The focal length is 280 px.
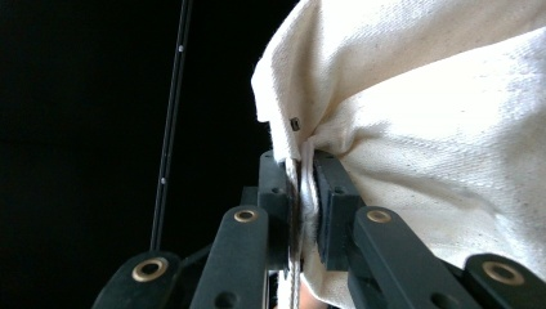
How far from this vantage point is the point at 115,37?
1046 millimetres

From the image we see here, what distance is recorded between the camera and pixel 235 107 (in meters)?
1.24

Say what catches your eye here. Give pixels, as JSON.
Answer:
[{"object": "cream fabric", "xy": [417, 129]}]

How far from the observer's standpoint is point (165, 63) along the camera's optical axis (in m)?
1.12

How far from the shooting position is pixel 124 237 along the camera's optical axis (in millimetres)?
1140

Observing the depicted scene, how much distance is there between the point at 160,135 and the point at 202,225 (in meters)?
0.43

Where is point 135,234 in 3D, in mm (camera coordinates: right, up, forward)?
(-565, -334, 1152)

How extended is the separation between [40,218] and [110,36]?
725 millimetres

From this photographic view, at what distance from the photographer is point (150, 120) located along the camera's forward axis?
1.12 meters

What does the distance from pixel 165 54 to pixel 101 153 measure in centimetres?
46.3

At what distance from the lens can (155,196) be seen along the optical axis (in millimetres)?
1160

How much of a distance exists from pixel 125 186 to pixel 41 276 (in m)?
0.44

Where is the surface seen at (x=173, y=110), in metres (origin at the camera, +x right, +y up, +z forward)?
(-0.405, 0.180, 1.140)

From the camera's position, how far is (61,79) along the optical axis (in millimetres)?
1006

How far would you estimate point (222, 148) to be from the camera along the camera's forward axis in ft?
4.06

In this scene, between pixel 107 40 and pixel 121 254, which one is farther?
pixel 121 254
